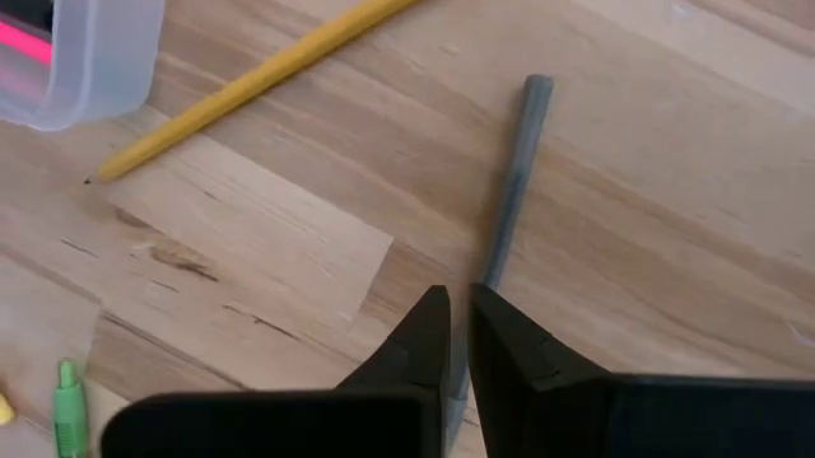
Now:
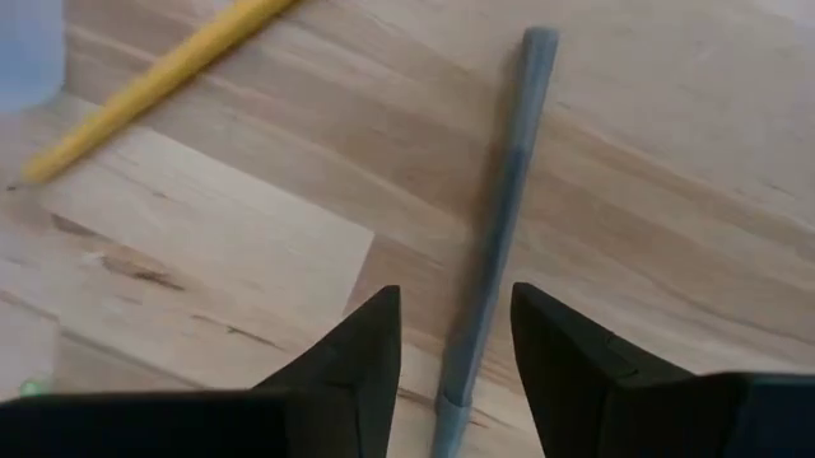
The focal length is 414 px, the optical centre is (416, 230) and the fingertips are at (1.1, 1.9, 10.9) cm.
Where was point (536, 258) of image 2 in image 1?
[529, 268]
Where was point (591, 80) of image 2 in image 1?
[579, 120]
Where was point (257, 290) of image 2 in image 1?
[283, 285]
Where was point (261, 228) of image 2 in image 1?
[294, 229]
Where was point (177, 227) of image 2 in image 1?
[221, 224]
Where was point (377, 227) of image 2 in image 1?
[396, 233]
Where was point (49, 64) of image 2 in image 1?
[141, 82]
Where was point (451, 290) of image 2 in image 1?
[455, 293]
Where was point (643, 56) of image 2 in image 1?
[622, 103]
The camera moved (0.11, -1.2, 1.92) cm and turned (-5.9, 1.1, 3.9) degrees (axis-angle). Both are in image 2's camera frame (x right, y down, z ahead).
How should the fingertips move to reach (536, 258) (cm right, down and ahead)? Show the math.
Same point in image 1: (529, 268)
Lens distortion: small
Corrected for the turn = (529, 268) rotated by (5.9, -1.1, -3.9) degrees = (521, 218)
Disparity in y = 218 - 258 = -40 px
Pixels from centre = 218 - 230 = -12 px
Depth = (focal length * move down - pixels from centre * move ahead) / disparity = (414 * (-1.2) - (-12) * 1.92) / (-40) = (-496.8 - (-23.04)) / (-40) = -473.76 / (-40) = 11.8 cm
Right of the camera = (x - centre x) * depth / focal length = (536 - 416) * 11.8 / 414 = 3.4 cm
Down from the camera = (y - centre y) * depth / focal length = (258 - 230) * 11.8 / 414 = 0.8 cm
From the fingertips = (right, down, depth) - fingertips = (3.4, 0.8, 11.8) - (1.1, 1.9, 10.9) = (2.3, -1.1, 0.9) cm
Between the fingers? maybe
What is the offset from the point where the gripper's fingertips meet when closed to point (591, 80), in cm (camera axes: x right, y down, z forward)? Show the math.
Same point in image 1: (579, 120)
Lens distortion: small
Corrected for the turn = (579, 120) rotated by (5.9, -1.1, -3.9) degrees = (566, 63)
Disparity in x = 566 - 591 = -25 px
Pixels from centre = 566 - 416 = 150 px
Depth = (focal length * move right - pixels from centre * move ahead) / disparity = (414 * 0.11 - 150 * 1.92) / (-25) = (45.54 - 288) / (-25) = -242.46 / (-25) = 9.7 cm
Right of the camera = (x - centre x) * depth / focal length = (591 - 416) * 9.7 / 414 = 4.1 cm
Down from the camera = (y - centre y) * depth / focal length = (80 - 230) * 9.7 / 414 = -3.5 cm
From the fingertips = (right, down, depth) - fingertips = (4.1, -3.5, 9.7) - (1.1, 1.9, 10.9) = (3.0, -5.4, -1.2) cm
Between the fingers? no
